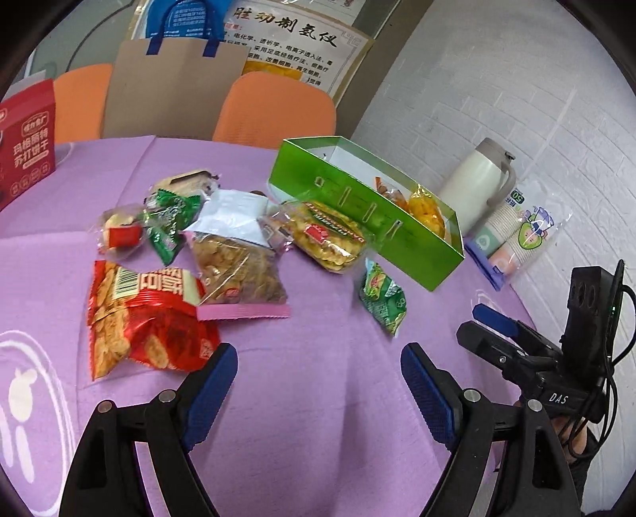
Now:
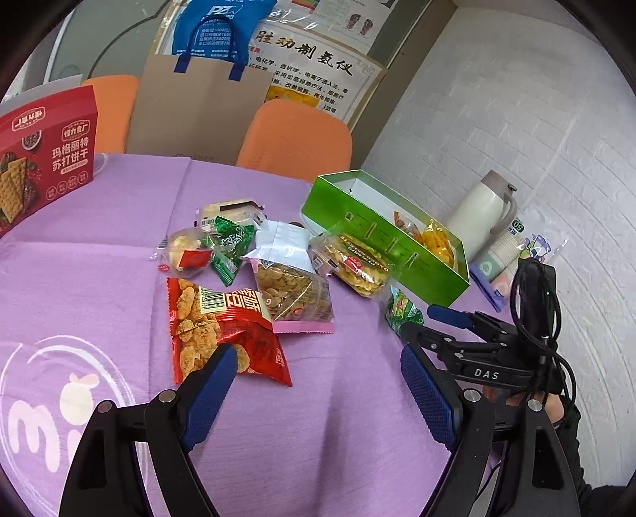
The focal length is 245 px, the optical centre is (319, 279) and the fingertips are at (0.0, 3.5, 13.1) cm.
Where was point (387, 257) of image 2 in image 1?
[365, 226]
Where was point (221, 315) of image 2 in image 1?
[130, 300]
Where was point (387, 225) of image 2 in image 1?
[363, 189]
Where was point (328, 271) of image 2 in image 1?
[281, 241]
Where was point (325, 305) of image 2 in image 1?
[272, 283]
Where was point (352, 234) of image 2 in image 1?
[323, 201]
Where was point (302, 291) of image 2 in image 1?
[237, 267]
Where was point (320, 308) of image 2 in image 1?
[266, 286]
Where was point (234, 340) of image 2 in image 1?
[145, 330]
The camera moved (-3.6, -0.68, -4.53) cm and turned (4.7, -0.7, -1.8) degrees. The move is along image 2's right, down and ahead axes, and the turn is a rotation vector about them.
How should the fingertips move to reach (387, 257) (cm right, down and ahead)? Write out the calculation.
Match in image 1: (365, 226)
Lens distortion: too large to triangulate
Depth ≈ 35.0 cm
Right of the camera ≈ 10.0 cm
Down from the camera ≈ -3.3 cm
From the fingertips = (right, down, depth) − fingertips = (10.0, -3.3, 35.0) − (0.0, 3.5, 13.1) = (10.0, -6.8, 21.9) cm
Would closing now pinch that exact spot? no
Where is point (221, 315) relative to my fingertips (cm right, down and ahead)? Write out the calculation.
Match in image 1: (130, 300)
Lens distortion: too large to triangulate
Depth ≈ 14.7 cm
Right of the camera ≈ -6.3 cm
Down from the camera ≈ 2.3 cm
From the fingertips = (right, down, depth) − fingertips = (-6.3, 2.3, 14.7) − (0.0, 3.5, 13.1) = (-6.3, -1.2, 1.6) cm
Would closing now pinch that exact spot? no
